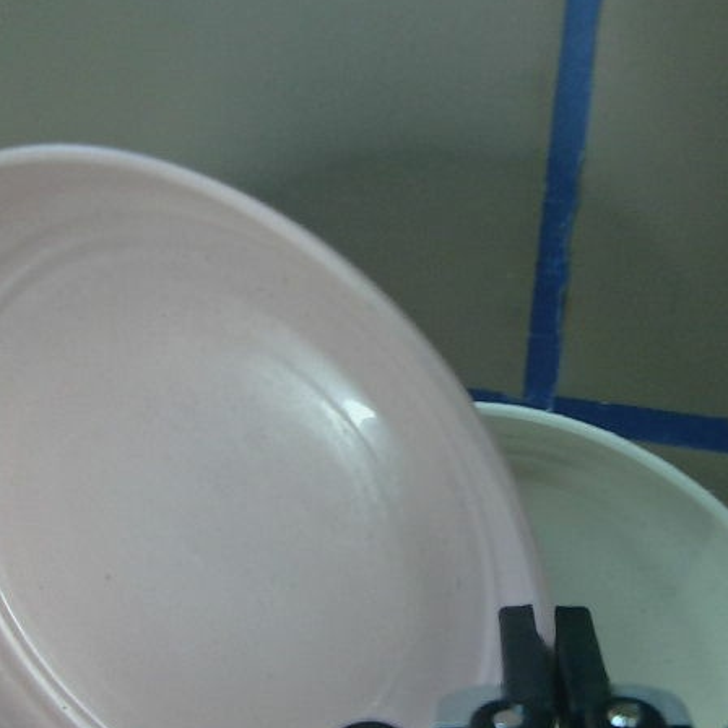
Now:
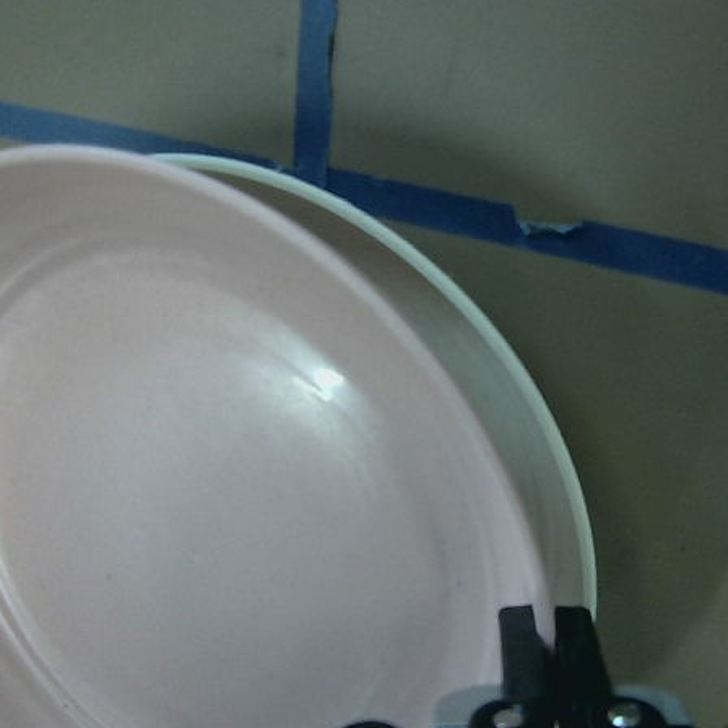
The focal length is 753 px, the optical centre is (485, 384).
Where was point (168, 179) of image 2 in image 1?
moved
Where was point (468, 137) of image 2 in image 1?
[687, 366]
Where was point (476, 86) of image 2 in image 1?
[694, 326]
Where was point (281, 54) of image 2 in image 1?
[516, 308]
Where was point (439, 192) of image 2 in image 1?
[661, 411]
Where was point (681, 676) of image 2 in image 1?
out of view
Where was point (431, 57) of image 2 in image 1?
[652, 305]
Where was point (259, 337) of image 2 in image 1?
moved
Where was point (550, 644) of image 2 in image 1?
on the gripper
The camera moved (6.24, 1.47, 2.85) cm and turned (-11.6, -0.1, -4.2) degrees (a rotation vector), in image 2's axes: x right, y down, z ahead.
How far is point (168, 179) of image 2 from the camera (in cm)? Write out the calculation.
Match in image 1: it moved, so can't triangulate
Depth by eye ~ 15.5 cm
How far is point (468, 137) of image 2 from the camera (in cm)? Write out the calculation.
Match in image 1: (687, 366)
Lens distortion: small
Without the rotation = (687, 366) rotated by (11.6, 0.1, 4.2) degrees = (700, 226)
Parallax in x = 700 - 468 = 232 px
Pixels from centre = 700 - 485 = 215 px
Depth = (focal length * move right - pixels from centre * move ahead) / parallax = (753 * 6.24 - 215 * 2.85) / 232 = (4698.72 - 612.75) / 232 = 4085.97 / 232 = 17.6 cm
